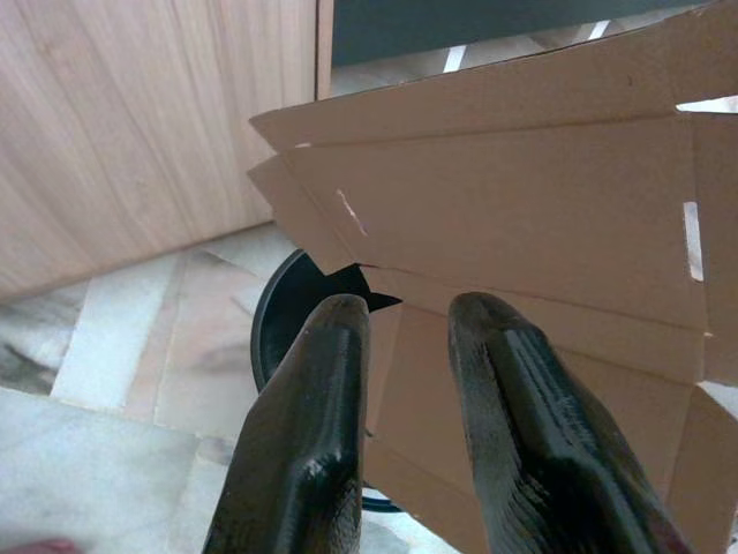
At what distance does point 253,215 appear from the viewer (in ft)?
2.44

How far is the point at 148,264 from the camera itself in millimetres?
795

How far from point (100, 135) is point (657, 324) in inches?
21.24

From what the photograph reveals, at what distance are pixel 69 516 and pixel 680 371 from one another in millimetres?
725

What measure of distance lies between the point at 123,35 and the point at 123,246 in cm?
33.5

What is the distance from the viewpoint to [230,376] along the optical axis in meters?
0.73

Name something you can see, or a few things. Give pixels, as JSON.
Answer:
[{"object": "black rubbish bin", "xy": [287, 312]}]

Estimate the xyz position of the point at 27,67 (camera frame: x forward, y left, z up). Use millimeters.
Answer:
(415, 305, 182)

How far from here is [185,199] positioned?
25.27 inches

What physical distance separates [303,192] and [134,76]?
26.4 centimetres

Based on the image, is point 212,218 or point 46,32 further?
point 212,218

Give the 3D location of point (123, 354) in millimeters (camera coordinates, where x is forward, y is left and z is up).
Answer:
(723, 383, -125)

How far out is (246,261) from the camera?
0.82m

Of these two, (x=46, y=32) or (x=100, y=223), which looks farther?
(x=100, y=223)

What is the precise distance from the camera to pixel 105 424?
0.68 meters

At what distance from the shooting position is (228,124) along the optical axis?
0.56 meters

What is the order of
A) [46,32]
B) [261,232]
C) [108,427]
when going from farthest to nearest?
1. [261,232]
2. [108,427]
3. [46,32]

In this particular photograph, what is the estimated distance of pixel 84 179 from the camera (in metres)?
0.54
